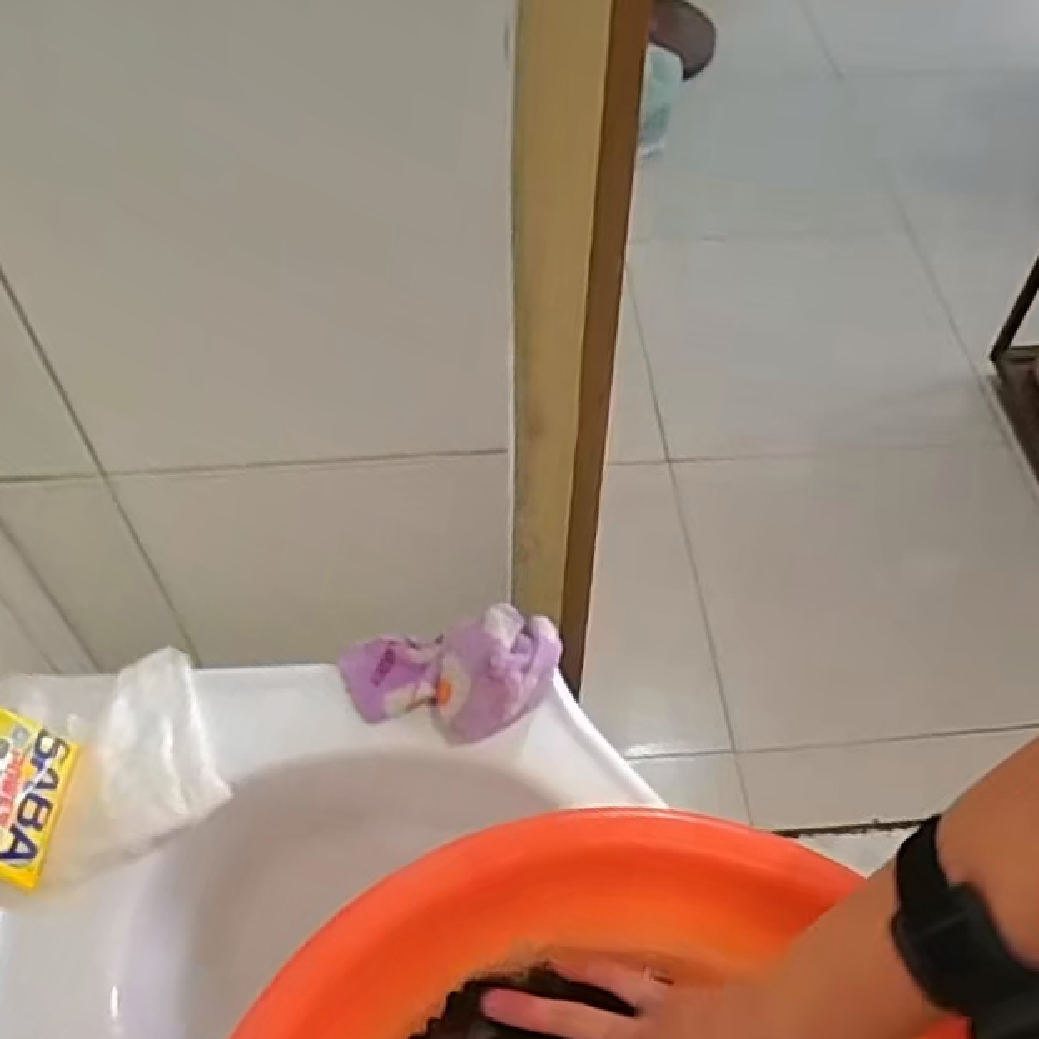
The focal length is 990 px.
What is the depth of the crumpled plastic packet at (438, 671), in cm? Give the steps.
Opposite edges: (351, 704), (562, 647)
Physical size ~ 13.5 cm
Apparent size = sqrt((562 - 351)**2 + (704 - 647)**2) = 219 px
Distance = focal length * physical size / apparent size = 990 * 13.5 / 219 = 61.0 cm
